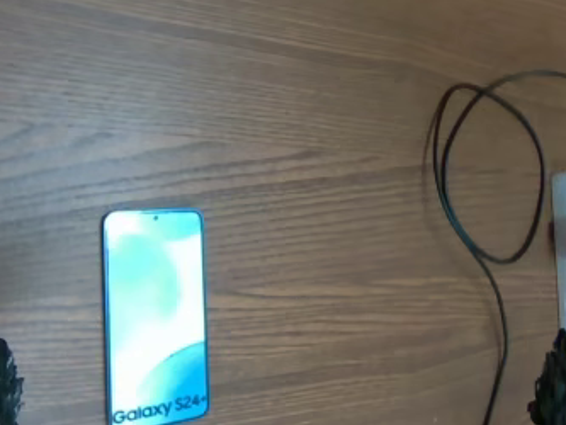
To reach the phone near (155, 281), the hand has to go left.
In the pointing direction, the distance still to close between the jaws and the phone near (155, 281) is 26 cm.
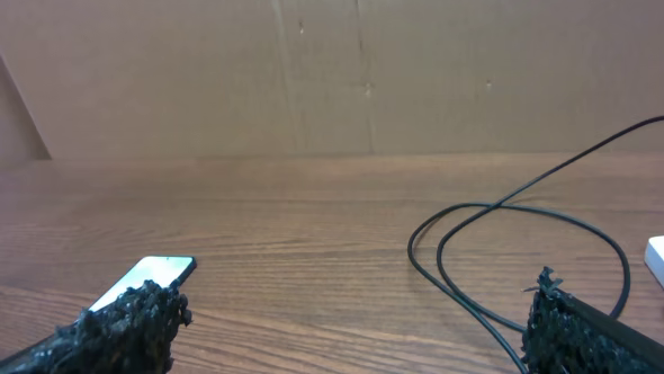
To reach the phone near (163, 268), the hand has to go left.
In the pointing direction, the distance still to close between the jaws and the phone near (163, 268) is 26 cm.
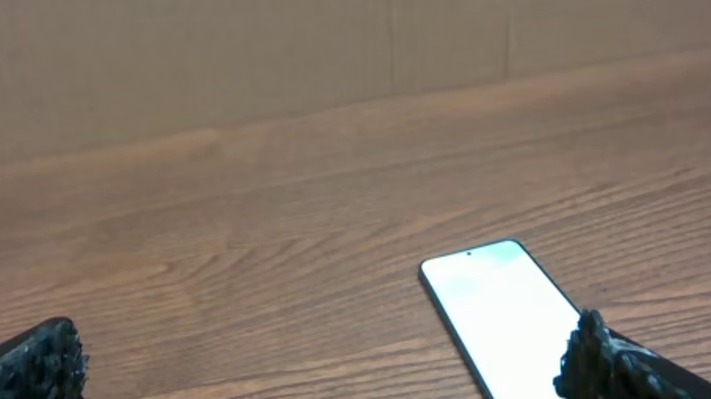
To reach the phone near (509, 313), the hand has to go right.
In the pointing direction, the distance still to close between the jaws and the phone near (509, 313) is 17 cm.
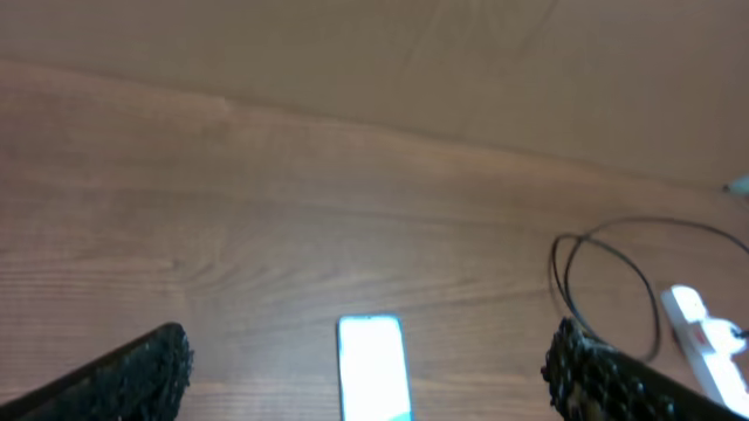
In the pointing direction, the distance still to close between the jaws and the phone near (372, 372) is 22 cm.
